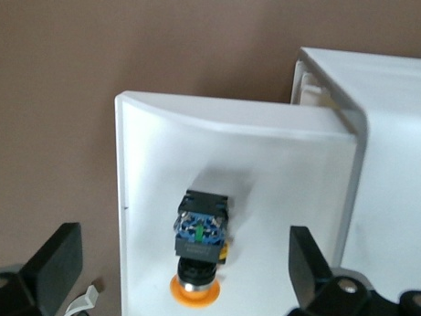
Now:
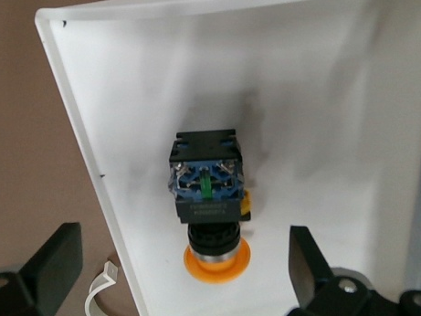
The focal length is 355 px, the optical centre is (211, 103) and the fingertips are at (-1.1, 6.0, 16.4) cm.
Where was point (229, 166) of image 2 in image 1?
[218, 222]
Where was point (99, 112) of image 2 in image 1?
[138, 163]
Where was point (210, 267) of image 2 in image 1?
[188, 294]
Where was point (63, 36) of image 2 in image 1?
[130, 110]
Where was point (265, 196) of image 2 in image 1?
[239, 251]
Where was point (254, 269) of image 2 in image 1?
[219, 304]
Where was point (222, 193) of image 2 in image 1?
[209, 239]
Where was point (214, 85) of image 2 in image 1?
[220, 163]
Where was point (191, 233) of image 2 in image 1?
[180, 264]
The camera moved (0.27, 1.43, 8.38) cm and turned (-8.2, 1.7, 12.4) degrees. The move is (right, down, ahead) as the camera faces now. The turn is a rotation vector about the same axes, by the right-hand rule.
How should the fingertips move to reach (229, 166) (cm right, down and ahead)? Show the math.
In image 1: (218, 222)
Lens distortion: small
Without the rotation = (218, 222) rotated by (8.2, -1.7, -12.4) degrees = (227, 165)
Parallax in x = 227 - 229 = -2 px, too small to triangulate
Depth ≈ 17.5 cm
Right of the camera = (x - centre x) * depth / focal length = (229 - 211) * 17.5 / 355 = 0.9 cm
Down from the camera = (y - centre y) * depth / focal length = (166 - 103) * 17.5 / 355 = 3.1 cm
From the fingertips = (right, down, depth) - fingertips = (0.9, 3.1, 17.5) - (-1.1, 6.0, 16.4) = (2.0, -2.9, 1.1) cm
Between the fingers? no
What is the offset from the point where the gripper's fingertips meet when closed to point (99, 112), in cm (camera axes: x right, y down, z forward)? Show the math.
In image 1: (138, 163)
Lens distortion: small
Without the rotation = (138, 163) rotated by (8.2, -1.7, -12.4) degrees = (137, 127)
Parallax in x = 137 - 99 = 38 px
Pixels from centre = 137 - 211 = -74 px
Depth = (focal length * move right - pixels from centre * move ahead) / parallax = (355 * 0.27 - (-74) * 8.38) / 38 = (95.85 - (-620.12)) / 38 = 715.97 / 38 = 18.8 cm
Right of the camera = (x - centre x) * depth / focal length = (99 - 211) * 18.8 / 355 = -5.9 cm
Down from the camera = (y - centre y) * depth / focal length = (112 - 103) * 18.8 / 355 = 0.5 cm
From the fingertips = (right, down, depth) - fingertips = (-5.9, 0.5, 18.8) - (-1.1, 6.0, 16.4) = (-4.8, -5.5, 2.4) cm
Between the fingers? no
